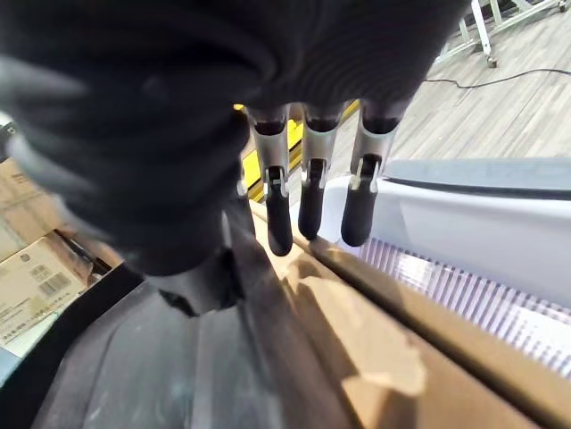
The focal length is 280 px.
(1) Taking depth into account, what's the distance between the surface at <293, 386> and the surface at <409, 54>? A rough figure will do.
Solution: approx. 10cm
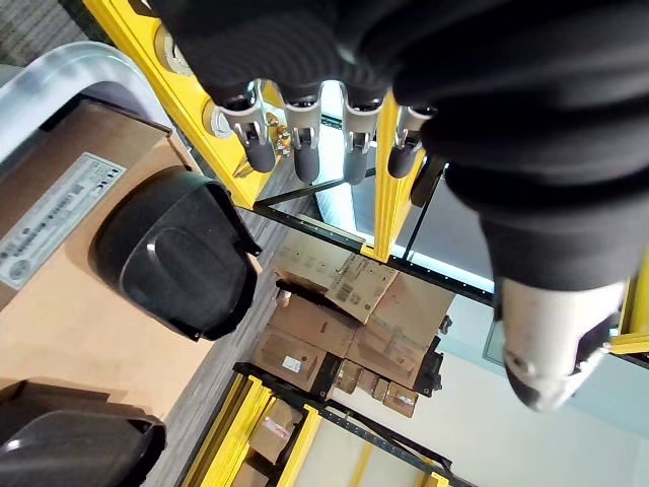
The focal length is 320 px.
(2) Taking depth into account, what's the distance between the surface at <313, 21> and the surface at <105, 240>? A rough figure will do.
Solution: approx. 26cm
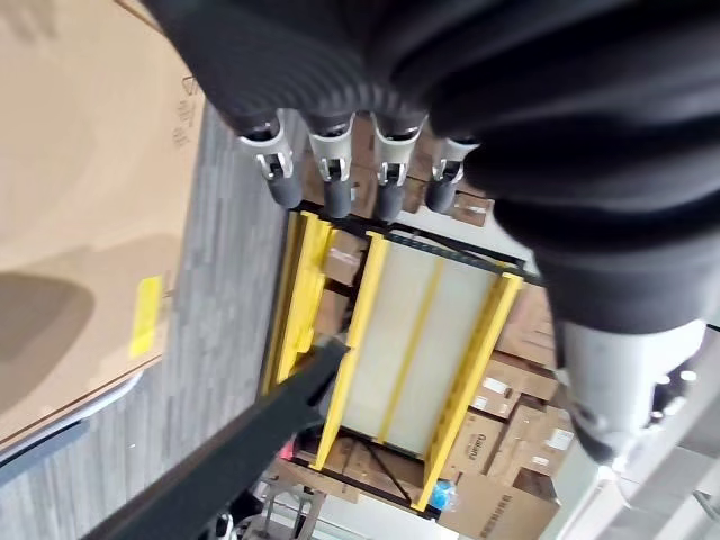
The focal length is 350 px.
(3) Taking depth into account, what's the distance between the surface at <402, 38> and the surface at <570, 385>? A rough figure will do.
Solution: approx. 11cm
